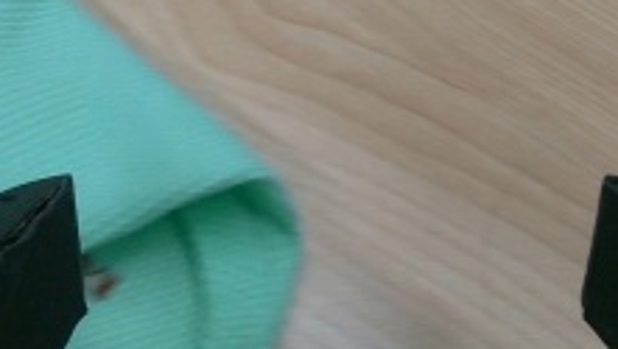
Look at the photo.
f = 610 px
From the viewpoint of this photo, the cloth at pixel (37, 135) is 141 mm away.
The spot at pixel (415, 40) and the cloth at pixel (37, 135) sit about 105 mm from each other.
Between the spot at pixel (529, 140) and the spot at pixel (295, 291), the one closer to the camera is the spot at pixel (295, 291).
distance from the spot at pixel (529, 140) to the spot at pixel (415, 146) is roughly 31 mm
The spot at pixel (303, 113) sits 163 mm from the camera.
From where the picture was taken, the spot at pixel (415, 146) is about 161 mm away.
Of the spot at pixel (110, 233) and the spot at pixel (415, 40), the one farther from the camera is the spot at pixel (415, 40).
Seen from the camera, the spot at pixel (180, 85) lies at a depth of 163 mm.
